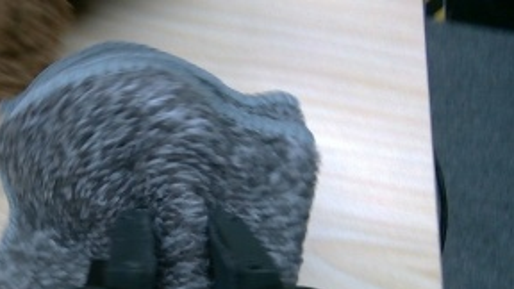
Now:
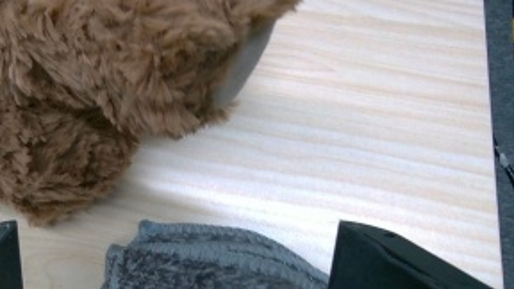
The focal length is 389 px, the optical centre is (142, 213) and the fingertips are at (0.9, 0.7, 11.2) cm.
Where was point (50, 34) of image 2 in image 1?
out of view
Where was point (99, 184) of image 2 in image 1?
[25, 58]
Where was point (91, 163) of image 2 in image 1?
[14, 23]
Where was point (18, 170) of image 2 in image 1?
out of view
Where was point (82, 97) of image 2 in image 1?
out of view
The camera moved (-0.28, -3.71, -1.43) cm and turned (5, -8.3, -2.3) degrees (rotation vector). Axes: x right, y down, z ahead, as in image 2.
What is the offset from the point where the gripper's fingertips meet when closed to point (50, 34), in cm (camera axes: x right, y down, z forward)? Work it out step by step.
In image 1: out of view, so can't triangulate
Depth ≈ 11.8 cm
Right of the camera = (x - centre x) · depth / focal length = (50 - 142) · 11.8 / 389 = -2.8 cm
Down from the camera = (y - centre y) · depth / focal length = (34 - 213) · 11.8 / 389 = -5.4 cm
From the fingertips = (right, down, depth) - fingertips = (-2.8, -5.4, 11.8) - (0.9, 0.7, 11.2) = (-3.7, -6.1, 0.6) cm
Is that point where the fingertips would close? no
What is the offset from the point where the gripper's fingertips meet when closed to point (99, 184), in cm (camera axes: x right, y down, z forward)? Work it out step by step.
In image 1: (25, 58)
Lens distortion: small
With the camera's turn undone = (25, 58) rotated by (-5, 8.3, 2.3) degrees = (92, 97)
Shift in y = 97 - 184 = -87 px
Pixels from centre = 97 - 213 = -116 px
Depth = (focal length · move down - pixels from centre · move ahead) / shift = (389 · (-3.71) - (-116) · (-1.43)) / (-87) = (-1443.19 - 165.88) / (-87) = -1609.07 / (-87) = 18.5 cm
Right of the camera = (x - centre x) · depth / focal length = (99 - 142) · 18.5 / 389 = -2.0 cm
Down from the camera = (y - centre y) · depth / focal length = (184 - 213) · 18.5 / 389 = -1.4 cm
From the fingertips = (right, down, depth) - fingertips = (-2.0, -1.4, 18.5) - (0.9, 0.7, 11.2) = (-2.9, -2.1, 7.3) cm
Is that point where the fingertips would close? no
